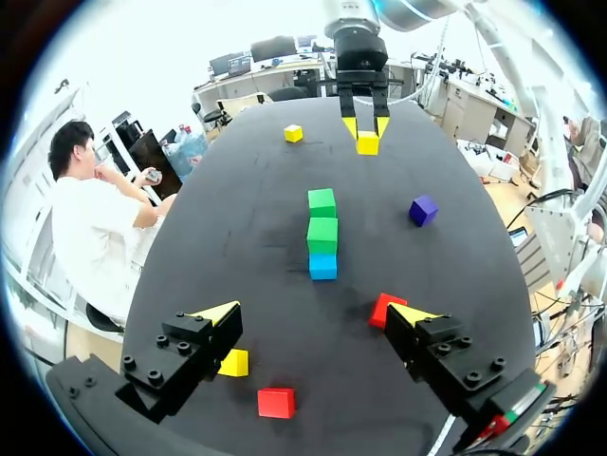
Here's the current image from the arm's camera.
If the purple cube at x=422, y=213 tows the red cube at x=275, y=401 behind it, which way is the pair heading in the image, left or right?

Right

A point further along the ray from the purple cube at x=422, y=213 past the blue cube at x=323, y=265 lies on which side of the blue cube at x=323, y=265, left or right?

Left

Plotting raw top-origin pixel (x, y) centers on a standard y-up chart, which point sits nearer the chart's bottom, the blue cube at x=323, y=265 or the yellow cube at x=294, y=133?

The yellow cube

